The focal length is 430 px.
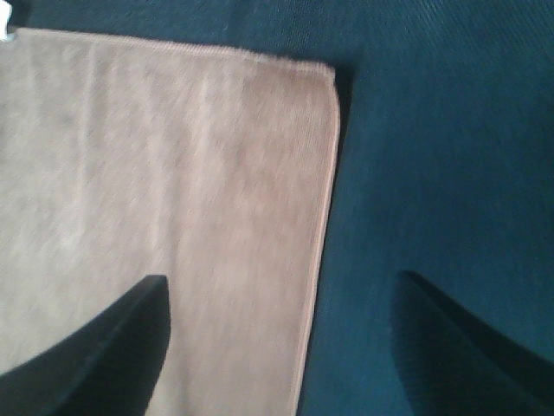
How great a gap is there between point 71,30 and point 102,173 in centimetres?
9.0

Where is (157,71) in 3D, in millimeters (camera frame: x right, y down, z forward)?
(-70, -71, 253)

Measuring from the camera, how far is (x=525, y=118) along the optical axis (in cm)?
18.0

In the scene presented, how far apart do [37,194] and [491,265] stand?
0.270 m

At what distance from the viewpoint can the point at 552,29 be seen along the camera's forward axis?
0.173m

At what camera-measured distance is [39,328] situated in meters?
0.296

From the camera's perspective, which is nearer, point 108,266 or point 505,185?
point 505,185

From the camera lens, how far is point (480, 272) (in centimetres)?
19.0

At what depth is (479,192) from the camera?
0.188 m

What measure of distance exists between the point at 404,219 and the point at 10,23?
27.9cm

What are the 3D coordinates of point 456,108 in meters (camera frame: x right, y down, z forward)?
(0.078, -0.037, 0.189)

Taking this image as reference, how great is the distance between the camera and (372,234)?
207 millimetres

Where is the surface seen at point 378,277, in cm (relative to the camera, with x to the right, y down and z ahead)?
(4.8, 4.0, 20.7)

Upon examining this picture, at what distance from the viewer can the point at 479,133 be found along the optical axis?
0.187 m

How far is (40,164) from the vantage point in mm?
284

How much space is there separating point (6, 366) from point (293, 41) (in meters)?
0.300

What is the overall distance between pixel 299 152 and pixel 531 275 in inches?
4.59

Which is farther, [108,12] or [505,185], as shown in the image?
[108,12]

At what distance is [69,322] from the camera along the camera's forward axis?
0.939 ft

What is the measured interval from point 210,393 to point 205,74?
17.8cm
